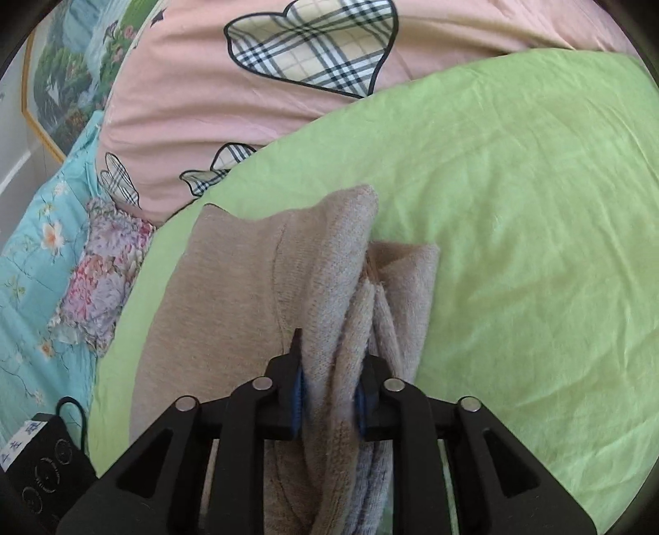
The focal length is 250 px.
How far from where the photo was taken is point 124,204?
20.37 inches

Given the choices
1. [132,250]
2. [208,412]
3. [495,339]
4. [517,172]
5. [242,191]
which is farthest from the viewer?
[132,250]

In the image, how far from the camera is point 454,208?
0.452ft

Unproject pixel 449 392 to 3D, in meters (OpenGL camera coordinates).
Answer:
(0.054, -0.054, -0.094)

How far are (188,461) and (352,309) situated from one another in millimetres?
82

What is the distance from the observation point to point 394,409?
70mm

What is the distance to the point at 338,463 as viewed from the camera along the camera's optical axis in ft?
0.225

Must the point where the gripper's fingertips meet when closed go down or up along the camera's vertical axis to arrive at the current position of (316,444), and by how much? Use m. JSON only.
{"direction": "down", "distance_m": 0.026}

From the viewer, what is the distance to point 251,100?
264 mm

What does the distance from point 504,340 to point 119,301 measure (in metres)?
0.785

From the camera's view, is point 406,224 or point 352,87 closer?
point 406,224

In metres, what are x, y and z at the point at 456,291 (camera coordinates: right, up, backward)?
(0.066, -0.010, -0.118)

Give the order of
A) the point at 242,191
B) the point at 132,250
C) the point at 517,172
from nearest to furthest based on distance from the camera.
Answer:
the point at 517,172 → the point at 242,191 → the point at 132,250

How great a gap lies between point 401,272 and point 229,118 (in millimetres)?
333

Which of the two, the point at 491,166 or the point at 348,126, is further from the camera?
the point at 348,126

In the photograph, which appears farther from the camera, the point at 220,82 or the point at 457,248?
the point at 220,82

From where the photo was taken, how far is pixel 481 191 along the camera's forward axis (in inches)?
5.09

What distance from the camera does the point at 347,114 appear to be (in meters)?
0.245

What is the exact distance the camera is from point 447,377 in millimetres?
99

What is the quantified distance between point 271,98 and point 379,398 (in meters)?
0.333

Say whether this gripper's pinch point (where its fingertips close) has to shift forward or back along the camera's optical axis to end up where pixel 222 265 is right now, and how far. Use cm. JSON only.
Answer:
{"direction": "forward", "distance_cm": 4.2}

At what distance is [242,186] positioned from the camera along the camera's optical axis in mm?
332

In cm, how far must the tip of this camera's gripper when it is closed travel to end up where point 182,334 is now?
9.4

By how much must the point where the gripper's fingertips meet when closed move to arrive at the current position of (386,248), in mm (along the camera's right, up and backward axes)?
(35, 51, -21)

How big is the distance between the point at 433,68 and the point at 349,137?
133 mm

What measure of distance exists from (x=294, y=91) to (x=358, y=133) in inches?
4.24

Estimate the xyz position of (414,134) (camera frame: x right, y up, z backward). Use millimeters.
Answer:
(75, 118, -187)
